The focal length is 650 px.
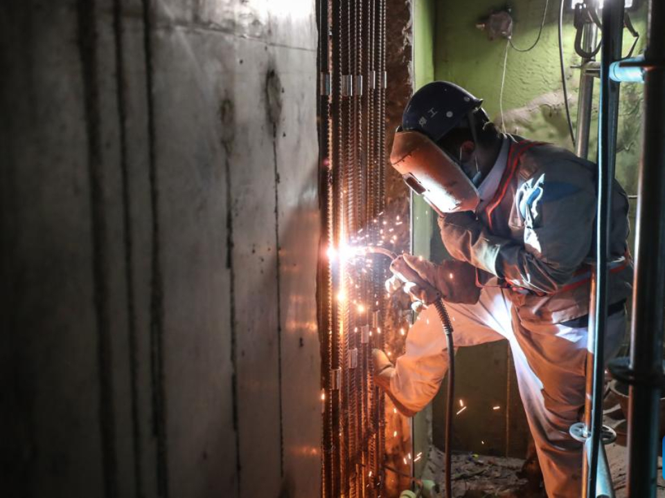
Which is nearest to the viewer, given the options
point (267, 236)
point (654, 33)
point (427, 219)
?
point (654, 33)

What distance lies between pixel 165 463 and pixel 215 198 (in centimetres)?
63

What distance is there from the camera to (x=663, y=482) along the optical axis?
4299mm

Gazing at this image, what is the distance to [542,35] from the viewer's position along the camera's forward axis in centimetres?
559

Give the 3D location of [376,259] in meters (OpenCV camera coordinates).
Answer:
(0.26, 0.06, 3.82)

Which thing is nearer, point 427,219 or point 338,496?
point 338,496

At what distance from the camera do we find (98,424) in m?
1.18

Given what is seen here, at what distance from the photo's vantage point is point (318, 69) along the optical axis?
2.58 m

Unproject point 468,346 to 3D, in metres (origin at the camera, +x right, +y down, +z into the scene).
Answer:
(1.26, 0.91, 6.04)

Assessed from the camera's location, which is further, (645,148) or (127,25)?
(645,148)

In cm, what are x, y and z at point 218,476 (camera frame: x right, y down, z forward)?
(-29, 58, 164)

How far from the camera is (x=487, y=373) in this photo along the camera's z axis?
606 cm

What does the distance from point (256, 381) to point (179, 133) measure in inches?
32.0

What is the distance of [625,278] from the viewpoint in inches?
144

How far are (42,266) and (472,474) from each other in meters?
5.55

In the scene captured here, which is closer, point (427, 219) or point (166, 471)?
point (166, 471)

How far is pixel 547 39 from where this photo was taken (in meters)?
5.58

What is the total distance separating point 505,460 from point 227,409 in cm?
510

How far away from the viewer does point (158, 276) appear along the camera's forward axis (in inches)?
53.4

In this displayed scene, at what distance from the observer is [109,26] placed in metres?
1.17

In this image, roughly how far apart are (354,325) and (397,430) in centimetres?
136

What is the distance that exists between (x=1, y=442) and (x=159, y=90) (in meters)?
0.74

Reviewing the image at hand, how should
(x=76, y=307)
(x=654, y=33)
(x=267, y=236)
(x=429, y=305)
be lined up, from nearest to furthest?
(x=76, y=307) → (x=654, y=33) → (x=267, y=236) → (x=429, y=305)
